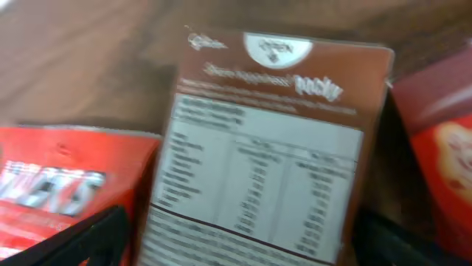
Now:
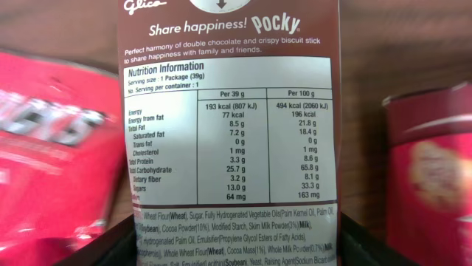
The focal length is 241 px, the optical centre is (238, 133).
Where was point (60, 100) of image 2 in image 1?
[67, 166]
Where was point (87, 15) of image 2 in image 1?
[82, 77]
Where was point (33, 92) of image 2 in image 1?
[45, 162]
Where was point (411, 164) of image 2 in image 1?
[438, 155]
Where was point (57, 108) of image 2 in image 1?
[65, 174]
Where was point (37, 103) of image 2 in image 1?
[50, 171]
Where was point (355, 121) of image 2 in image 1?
hidden
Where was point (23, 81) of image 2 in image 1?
[38, 153]
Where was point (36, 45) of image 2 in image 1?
[47, 117]
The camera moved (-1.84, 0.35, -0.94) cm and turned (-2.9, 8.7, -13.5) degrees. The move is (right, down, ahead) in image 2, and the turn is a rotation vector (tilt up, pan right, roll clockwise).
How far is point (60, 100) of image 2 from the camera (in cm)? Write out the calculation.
In image 1: (67, 166)
Lens distortion: small
Corrected for the turn = (67, 166) rotated by (2.9, -8.7, 13.5) degrees = (3, 106)
Disparity in x = 3 - 60 = -57 px
Pixels from centre = 3 - 238 = -235 px
Depth = (focal length × move right - pixels from centre × move ahead) / disparity = (241 × (-1.84) - (-235) × (-0.94)) / (-57) = (-443.44 - 220.9) / (-57) = -664.34 / (-57) = 11.7 cm
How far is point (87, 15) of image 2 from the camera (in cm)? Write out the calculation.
In image 1: (82, 77)
Lens distortion: small
Corrected for the turn = (82, 77) rotated by (2.9, -8.7, 13.5) degrees = (43, 12)
Disparity in x = 43 - 87 = -44 px
Pixels from centre = 43 - 238 = -195 px
Depth = (focal length × move right - pixels from centre × move ahead) / disparity = (241 × (-1.84) - (-195) × (-0.94)) / (-44) = (-443.44 - 183.3) / (-44) = -626.74 / (-44) = 14.2 cm
